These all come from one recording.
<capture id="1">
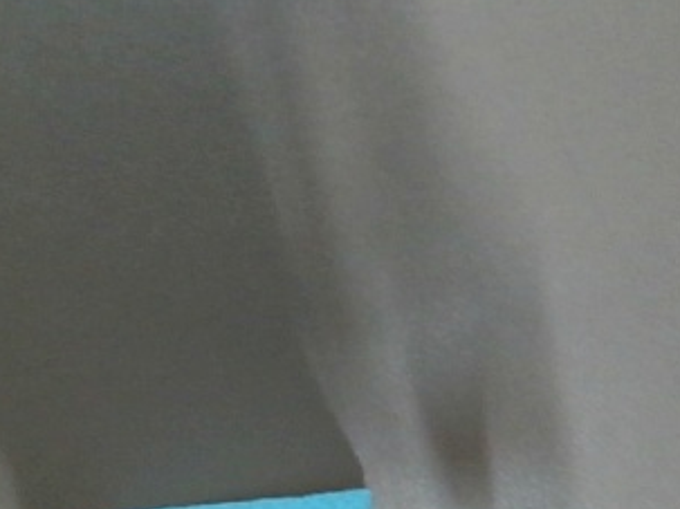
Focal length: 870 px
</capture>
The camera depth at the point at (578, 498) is 7.4 in.
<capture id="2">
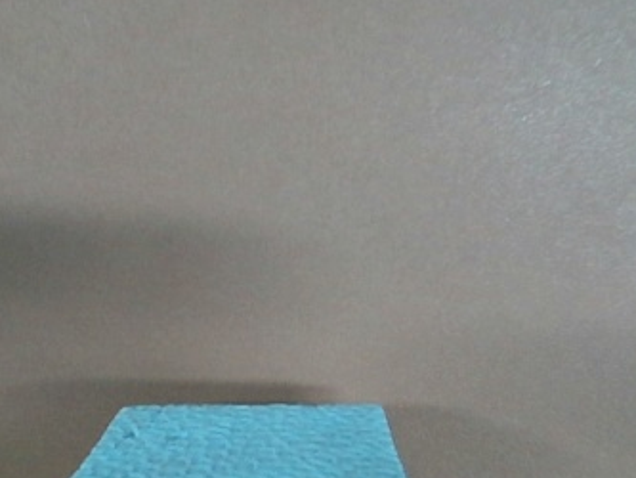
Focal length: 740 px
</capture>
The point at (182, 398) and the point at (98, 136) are 2.9 in apart.
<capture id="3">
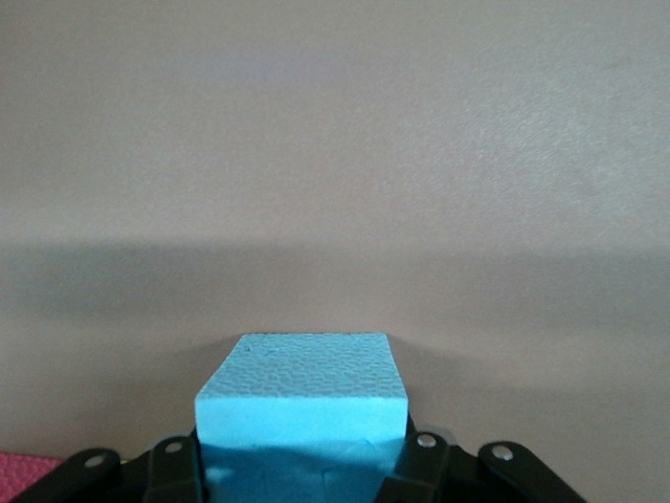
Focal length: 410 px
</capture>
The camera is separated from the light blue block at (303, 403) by 4.2 in.
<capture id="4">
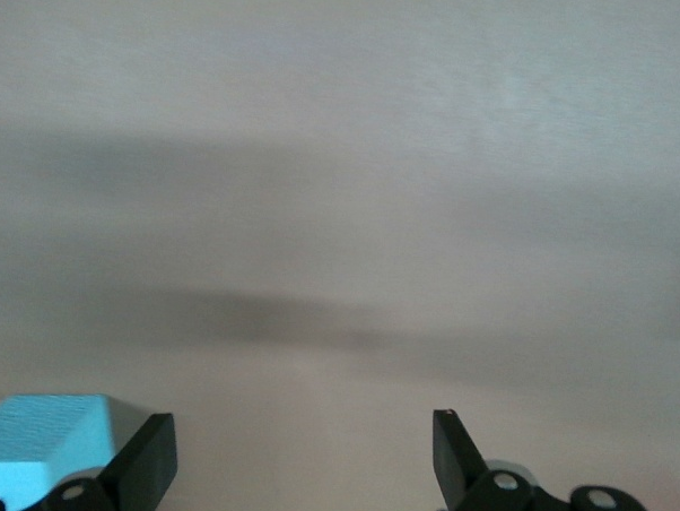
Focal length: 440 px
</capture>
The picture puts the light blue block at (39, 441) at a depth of 8.8 in.
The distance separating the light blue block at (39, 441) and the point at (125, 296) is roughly 3.3 in.
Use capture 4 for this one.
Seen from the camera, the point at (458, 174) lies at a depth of 9.2 in.
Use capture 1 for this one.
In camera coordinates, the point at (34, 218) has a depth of 7.1 in.
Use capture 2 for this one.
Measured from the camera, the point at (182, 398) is 7.8 in away.
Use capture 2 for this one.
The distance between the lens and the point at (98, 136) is 7.6 in.
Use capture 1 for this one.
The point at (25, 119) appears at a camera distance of 7.1 in.
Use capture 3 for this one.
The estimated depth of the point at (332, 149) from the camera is 6.3 in.
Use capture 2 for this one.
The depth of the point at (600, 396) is 7.7 in.
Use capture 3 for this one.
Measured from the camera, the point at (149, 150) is 6.4 in away.
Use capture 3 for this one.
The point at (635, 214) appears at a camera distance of 6.2 in.
